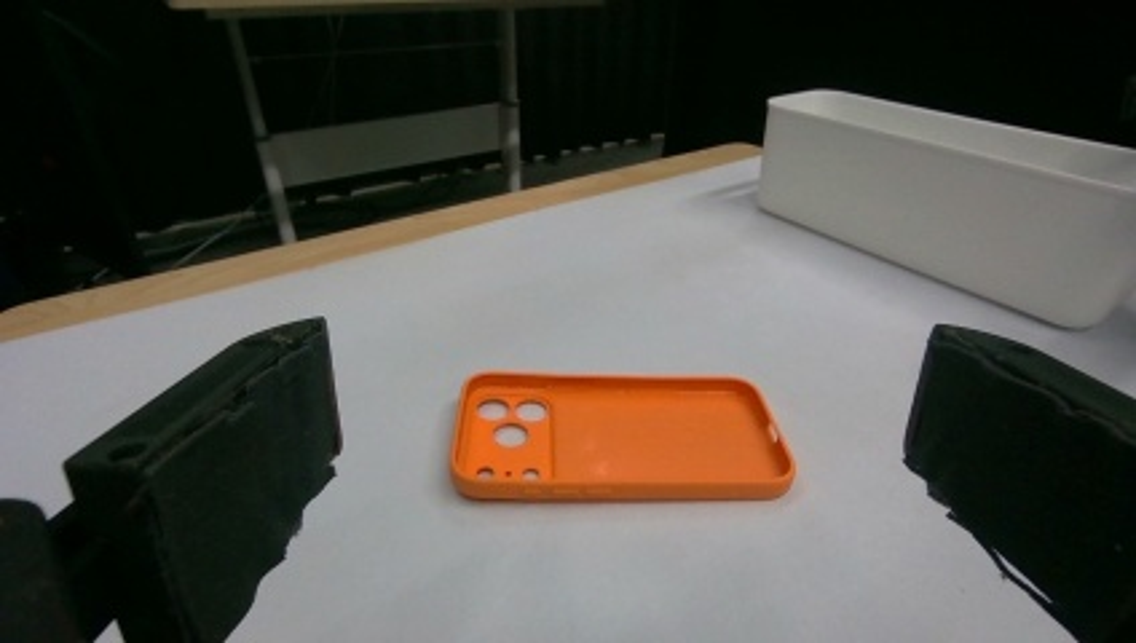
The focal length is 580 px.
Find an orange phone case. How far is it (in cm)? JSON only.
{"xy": [617, 438], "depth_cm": 28.0}
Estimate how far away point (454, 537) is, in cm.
23.4
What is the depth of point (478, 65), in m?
2.056
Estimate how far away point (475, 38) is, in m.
1.993
